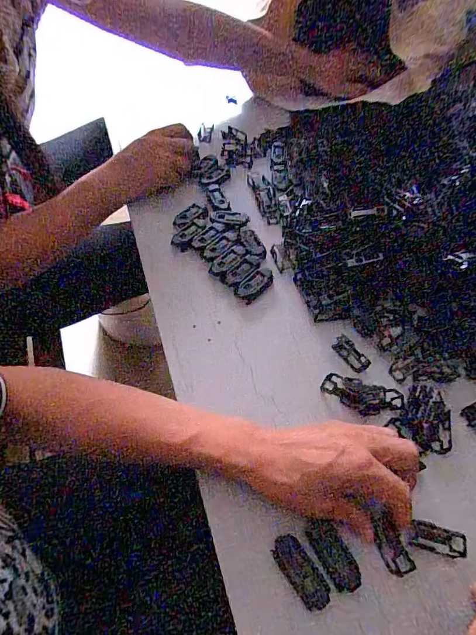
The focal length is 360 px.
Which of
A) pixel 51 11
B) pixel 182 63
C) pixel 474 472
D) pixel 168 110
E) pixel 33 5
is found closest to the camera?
pixel 474 472

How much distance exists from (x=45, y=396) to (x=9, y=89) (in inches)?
15.78

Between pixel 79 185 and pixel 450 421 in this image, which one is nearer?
pixel 450 421

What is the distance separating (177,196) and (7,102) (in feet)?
0.776

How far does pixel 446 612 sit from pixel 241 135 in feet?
1.993

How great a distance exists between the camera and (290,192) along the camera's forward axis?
19.35 inches

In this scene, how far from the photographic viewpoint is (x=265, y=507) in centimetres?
28.3

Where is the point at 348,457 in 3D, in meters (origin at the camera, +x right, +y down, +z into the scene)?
(0.078, 0.100, 0.256)

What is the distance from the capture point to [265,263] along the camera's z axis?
0.422 meters

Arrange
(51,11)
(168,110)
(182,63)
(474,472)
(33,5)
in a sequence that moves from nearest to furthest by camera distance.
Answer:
(474,472) < (33,5) < (51,11) < (182,63) < (168,110)

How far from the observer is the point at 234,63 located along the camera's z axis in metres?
0.632

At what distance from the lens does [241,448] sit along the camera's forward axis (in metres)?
0.274

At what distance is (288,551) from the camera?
27.6 cm

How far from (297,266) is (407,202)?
14.3 centimetres

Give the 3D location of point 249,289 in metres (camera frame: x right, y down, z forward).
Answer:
(0.013, -0.031, 0.406)

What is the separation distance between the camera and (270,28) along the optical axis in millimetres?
588

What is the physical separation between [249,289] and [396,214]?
183mm

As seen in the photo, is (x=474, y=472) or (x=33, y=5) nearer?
(x=474, y=472)

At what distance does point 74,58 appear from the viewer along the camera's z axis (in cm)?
61.0

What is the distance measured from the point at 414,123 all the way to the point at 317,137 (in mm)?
132

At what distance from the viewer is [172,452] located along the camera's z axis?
28.3cm

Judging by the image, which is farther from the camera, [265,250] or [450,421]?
[265,250]

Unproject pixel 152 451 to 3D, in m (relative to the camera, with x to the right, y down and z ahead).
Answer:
(-0.067, 0.106, 0.285)
